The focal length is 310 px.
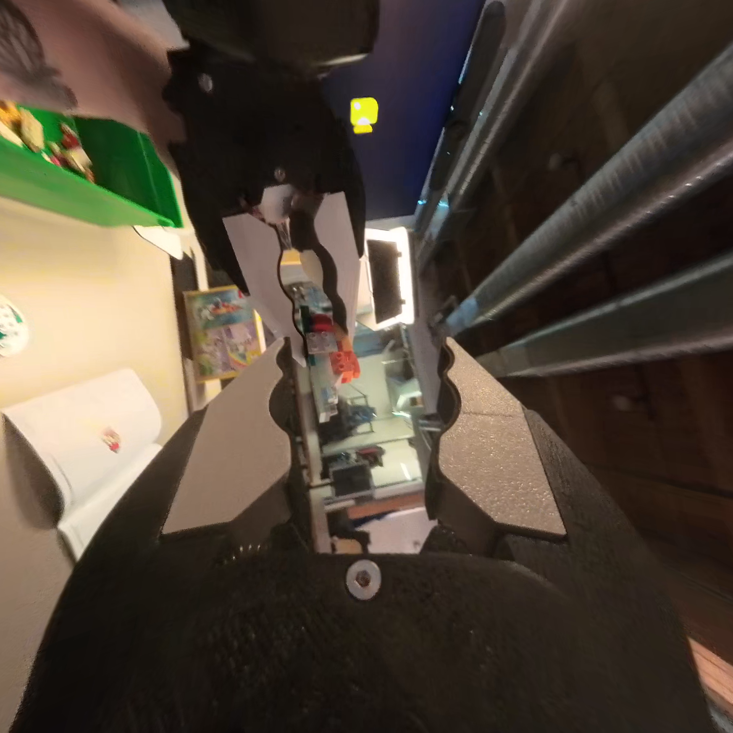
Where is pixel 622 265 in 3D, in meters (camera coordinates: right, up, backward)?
(2.082, 0.820, -2.505)

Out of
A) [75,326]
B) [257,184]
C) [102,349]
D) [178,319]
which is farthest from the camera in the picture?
[178,319]

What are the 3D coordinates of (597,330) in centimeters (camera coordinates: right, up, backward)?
(159.1, 24.9, -212.0)

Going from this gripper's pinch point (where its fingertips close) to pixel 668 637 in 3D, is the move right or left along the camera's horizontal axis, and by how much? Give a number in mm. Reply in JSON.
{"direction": "right", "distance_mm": 46}

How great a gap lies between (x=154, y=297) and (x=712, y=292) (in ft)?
7.236

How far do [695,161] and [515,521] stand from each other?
211.1cm

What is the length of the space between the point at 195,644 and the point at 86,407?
422mm

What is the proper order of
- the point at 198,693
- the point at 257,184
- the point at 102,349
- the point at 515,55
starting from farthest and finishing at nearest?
the point at 515,55 > the point at 102,349 > the point at 257,184 > the point at 198,693

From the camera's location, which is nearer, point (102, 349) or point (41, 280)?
point (41, 280)

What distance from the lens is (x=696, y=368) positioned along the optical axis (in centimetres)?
186.0

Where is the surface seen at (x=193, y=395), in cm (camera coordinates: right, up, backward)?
(-34.7, -5.9, -61.6)

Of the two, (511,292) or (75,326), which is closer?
(75,326)

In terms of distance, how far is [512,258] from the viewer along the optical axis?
2746 millimetres

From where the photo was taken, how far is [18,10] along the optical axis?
0.134m

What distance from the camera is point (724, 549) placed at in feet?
6.978

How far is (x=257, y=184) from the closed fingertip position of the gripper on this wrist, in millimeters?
94

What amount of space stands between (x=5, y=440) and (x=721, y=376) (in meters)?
2.881

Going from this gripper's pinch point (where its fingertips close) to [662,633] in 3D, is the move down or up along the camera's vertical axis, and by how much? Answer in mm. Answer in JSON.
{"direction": "down", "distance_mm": 54}

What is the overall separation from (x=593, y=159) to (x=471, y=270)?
6.679 ft

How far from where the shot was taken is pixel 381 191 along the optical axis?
216.2cm

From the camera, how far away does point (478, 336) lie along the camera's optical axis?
4.718m

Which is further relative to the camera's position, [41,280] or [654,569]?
[41,280]

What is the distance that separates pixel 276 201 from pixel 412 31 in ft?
5.549

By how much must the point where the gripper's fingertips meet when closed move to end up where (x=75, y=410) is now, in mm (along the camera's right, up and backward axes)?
(-316, -61, -180)

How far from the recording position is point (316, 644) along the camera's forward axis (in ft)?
0.142

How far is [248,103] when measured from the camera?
5.48 inches

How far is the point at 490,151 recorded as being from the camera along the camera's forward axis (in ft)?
9.693
